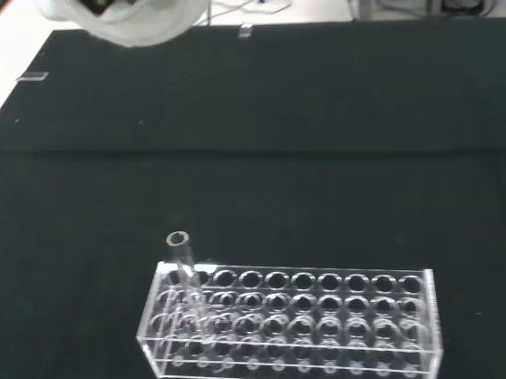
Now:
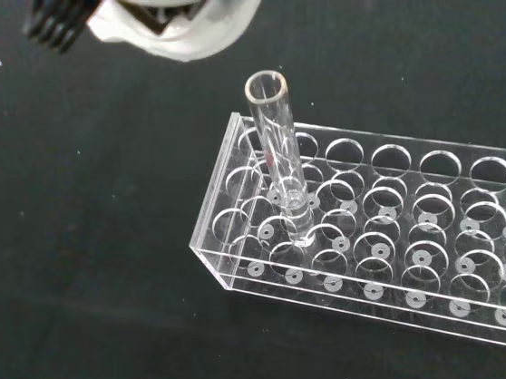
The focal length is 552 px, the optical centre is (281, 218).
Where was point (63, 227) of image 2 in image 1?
[41, 351]
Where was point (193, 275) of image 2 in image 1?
[134, 370]
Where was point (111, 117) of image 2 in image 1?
[73, 279]
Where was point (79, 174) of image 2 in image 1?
[52, 317]
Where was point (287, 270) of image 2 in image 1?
[196, 359]
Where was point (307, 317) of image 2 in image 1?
out of view
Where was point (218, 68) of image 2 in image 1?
[147, 243]
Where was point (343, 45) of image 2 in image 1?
[226, 224]
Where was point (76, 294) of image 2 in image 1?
out of view
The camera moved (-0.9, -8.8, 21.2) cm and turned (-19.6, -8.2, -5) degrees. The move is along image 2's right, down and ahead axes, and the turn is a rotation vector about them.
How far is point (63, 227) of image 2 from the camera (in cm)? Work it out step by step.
In image 1: (41, 351)
Lens distortion: small
With the camera's turn undone = (41, 351) rotated by (19.6, 8.2, 5) degrees = (132, 141)
Disparity in y = 141 − 227 = -86 px
Pixels from centre = 141 − 218 = -77 px
Depth = (focal length × move down − pixels from centre × move ahead) / disparity = (552 × (-8.8) − (-77) × 21.2) / (-86) = (-4857.6 − (-1632.4)) / (-86) = -3225.2 / (-86) = 37.5 cm
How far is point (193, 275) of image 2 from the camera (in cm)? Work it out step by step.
In image 1: (134, 370)
Lens distortion: small
With the camera's turn undone = (134, 370) rotated by (19.6, 8.2, 5) degrees = (216, 167)
Disparity in y = 167 − 275 = -108 px
Pixels from centre = 167 − 218 = -51 px
Depth = (focal length × move down − pixels from centre × move ahead) / disparity = (552 × (-8.8) − (-51) × 21.2) / (-108) = (-4857.6 − (-1081.2)) / (-108) = -3776.4 / (-108) = 35.0 cm
